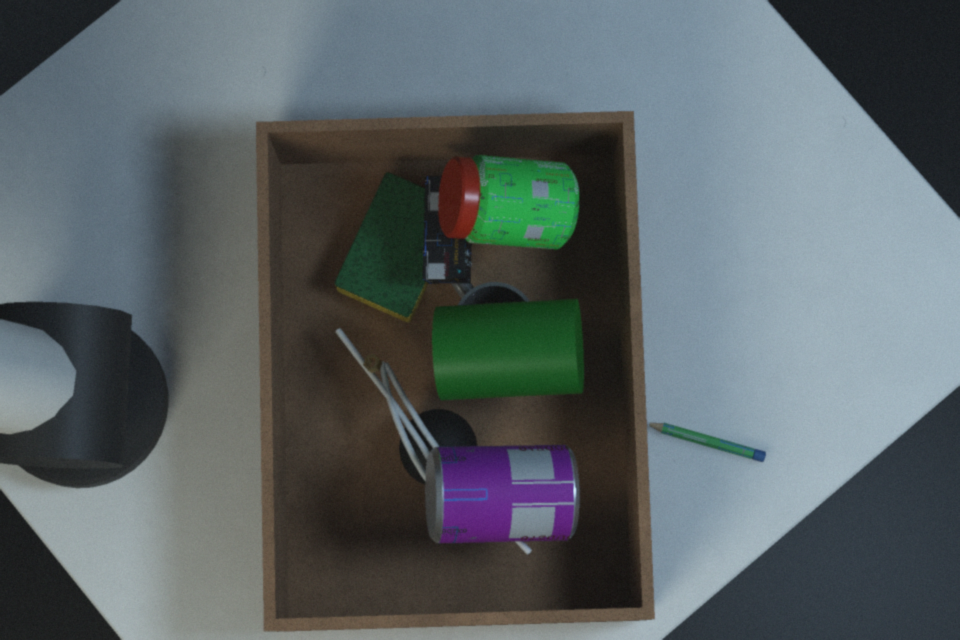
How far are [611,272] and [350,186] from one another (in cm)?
23.2

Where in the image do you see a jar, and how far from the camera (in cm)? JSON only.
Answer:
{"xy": [508, 201], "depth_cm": 167.3}

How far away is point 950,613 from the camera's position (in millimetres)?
2516

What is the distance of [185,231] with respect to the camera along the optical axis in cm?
182.8

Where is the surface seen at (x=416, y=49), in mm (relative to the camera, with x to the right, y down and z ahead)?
(-54, -231, 1851)

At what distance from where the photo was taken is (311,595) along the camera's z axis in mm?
1781

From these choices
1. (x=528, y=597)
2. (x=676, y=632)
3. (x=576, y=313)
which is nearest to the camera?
(x=576, y=313)

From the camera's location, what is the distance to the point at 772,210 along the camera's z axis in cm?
183.1

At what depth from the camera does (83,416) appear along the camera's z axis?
5.407ft

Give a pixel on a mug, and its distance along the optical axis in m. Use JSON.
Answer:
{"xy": [508, 349], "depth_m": 1.655}

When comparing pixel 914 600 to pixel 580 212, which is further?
pixel 914 600

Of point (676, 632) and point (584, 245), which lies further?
point (676, 632)

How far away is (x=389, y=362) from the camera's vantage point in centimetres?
180.9

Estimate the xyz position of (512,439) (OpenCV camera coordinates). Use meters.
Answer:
(0.027, 0.099, 1.800)

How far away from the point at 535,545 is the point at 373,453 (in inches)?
6.07

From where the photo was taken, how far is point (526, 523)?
1.648 m

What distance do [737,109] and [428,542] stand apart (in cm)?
45.0

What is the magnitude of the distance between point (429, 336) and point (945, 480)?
950mm

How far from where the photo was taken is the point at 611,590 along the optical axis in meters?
1.782
